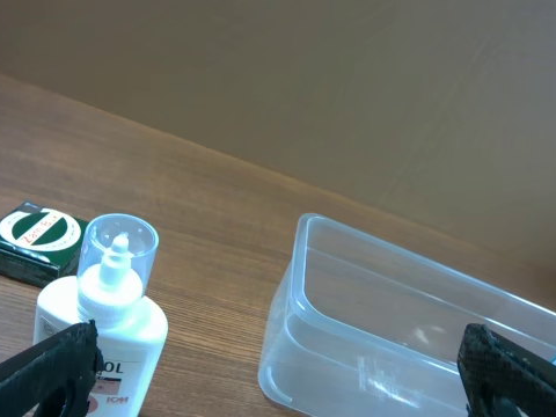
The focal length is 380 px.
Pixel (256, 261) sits 41 cm from the camera.
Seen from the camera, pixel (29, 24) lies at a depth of 51 cm.
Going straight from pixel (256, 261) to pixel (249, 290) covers 5 cm.
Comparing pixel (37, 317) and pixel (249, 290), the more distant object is pixel (249, 290).
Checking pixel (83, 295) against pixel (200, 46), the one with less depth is pixel (83, 295).
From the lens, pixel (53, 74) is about 54 cm away.
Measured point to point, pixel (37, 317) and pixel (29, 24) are 51 cm apart.
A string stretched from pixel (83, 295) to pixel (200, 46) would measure 45 cm.
